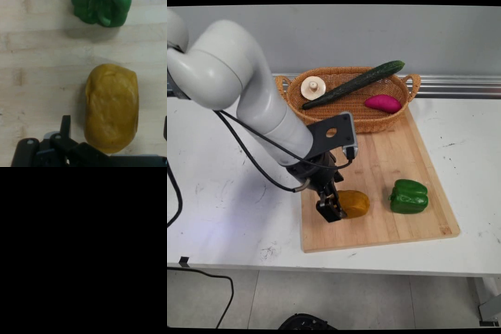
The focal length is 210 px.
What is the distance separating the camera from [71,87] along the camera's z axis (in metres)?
0.255

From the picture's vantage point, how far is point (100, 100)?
20.3 cm

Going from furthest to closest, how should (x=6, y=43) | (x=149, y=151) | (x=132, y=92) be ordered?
(x=6, y=43)
(x=149, y=151)
(x=132, y=92)

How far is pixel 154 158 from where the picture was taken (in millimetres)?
106

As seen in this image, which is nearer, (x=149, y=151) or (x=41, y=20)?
(x=149, y=151)

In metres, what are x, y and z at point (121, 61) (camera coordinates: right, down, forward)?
(0.046, -0.027, 0.257)

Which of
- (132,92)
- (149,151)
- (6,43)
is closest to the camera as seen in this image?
(132,92)

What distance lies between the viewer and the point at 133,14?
265mm

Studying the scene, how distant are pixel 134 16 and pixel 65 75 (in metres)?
0.113

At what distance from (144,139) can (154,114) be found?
31 mm

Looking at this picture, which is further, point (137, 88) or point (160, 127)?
point (160, 127)

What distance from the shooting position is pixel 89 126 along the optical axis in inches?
7.99

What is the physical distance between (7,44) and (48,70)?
6.3 cm

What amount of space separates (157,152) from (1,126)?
18.3 cm

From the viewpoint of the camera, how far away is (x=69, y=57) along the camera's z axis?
261 millimetres

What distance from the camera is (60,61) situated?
0.855 feet

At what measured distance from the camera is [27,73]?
260mm

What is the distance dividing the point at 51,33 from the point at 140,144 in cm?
17.1

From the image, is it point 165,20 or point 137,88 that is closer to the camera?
point 137,88

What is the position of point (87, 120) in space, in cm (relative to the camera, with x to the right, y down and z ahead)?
(0.4, 3.7, 20.6)

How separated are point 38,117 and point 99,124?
0.281 ft

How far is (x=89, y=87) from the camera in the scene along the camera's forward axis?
0.707 ft

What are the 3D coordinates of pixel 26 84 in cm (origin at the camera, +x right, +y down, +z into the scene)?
(-6.9, 0.1, 25.8)
